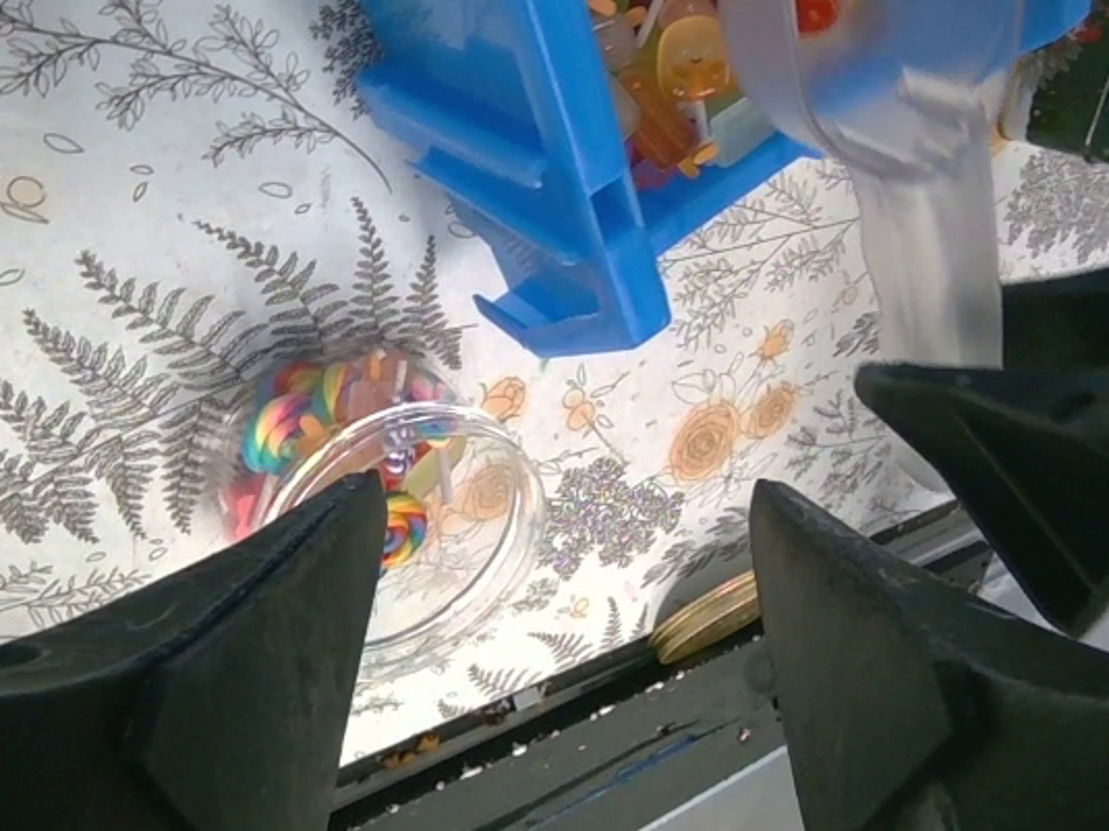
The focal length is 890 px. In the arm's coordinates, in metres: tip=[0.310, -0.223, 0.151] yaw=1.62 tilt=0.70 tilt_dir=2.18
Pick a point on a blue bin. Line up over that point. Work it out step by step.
Blue bin: at (484, 86)
Spot straight below the gripper: (277, 248)
Offset right in the picture ≈ 0.029 m
Offset up in the picture ≈ 0.052 m
Picture right, in the arm's axes = (cos(yaw), sin(yaw)) = (cos(1.62), sin(1.62)) = (-0.049, 0.999)
Picture up, in the arm's axes = (-sin(yaw), cos(yaw)) = (-0.999, -0.049)
Move = offset right × picture right + offset up × picture up = 0.029 × (-0.049, 0.999) + 0.052 × (-0.999, -0.049) = (-0.053, 0.026) m
Goal = tip + move = (0.310, -0.223) + (-0.053, 0.026) = (0.257, -0.197) m
Distance to move = √((-0.053)² + 0.026²) = 0.059 m
Lined up to begin with (within 0.02 m)? 0.059 ≥ 0.02, so no
